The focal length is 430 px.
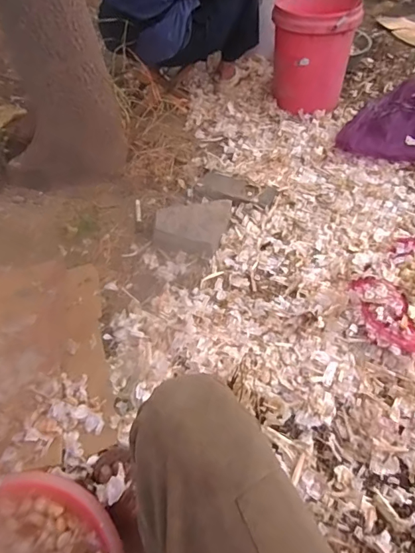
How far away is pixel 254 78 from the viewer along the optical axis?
197.9cm

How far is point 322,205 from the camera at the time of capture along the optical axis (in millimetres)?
1406

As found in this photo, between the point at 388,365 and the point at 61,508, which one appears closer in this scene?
the point at 61,508

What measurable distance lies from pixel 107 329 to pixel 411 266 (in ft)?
2.734

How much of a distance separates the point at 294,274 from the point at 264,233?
17.2cm

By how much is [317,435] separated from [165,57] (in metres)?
1.375

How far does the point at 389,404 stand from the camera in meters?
0.950

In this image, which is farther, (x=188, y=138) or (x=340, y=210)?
(x=188, y=138)

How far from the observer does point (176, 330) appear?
3.518 ft

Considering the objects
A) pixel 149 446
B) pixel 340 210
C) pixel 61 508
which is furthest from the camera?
pixel 340 210

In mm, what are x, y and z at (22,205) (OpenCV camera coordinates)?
(-663, -258, 1517)

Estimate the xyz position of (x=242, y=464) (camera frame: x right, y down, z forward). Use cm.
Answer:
(3.1, 16.5, 38.6)

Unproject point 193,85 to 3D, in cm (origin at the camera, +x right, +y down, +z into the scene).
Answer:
(-6.7, -90.7, 197.7)

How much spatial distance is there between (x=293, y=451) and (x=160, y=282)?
56.0cm

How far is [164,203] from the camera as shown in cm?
142.6

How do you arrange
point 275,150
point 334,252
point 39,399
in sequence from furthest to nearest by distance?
1. point 275,150
2. point 334,252
3. point 39,399

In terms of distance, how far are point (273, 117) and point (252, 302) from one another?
1.005 metres

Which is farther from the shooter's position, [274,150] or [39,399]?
[274,150]

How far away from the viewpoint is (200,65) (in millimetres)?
1987

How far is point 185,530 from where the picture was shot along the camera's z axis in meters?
0.380

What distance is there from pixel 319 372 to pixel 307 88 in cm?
122.0

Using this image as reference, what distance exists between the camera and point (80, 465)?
34.74 inches

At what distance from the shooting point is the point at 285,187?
1.420m
